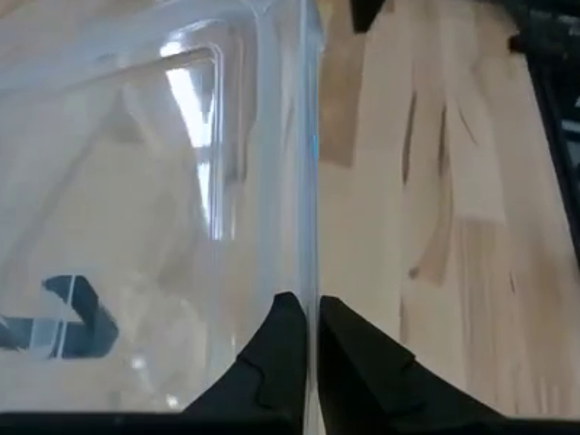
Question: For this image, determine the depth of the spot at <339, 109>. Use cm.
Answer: 46.4 cm

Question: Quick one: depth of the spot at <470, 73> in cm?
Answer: 53.8 cm

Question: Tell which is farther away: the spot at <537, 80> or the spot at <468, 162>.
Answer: the spot at <537, 80>

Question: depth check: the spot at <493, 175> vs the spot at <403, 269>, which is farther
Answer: the spot at <493, 175>

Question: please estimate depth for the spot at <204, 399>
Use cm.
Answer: 6.0 cm

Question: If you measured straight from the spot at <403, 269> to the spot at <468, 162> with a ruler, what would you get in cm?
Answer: 14.7 cm

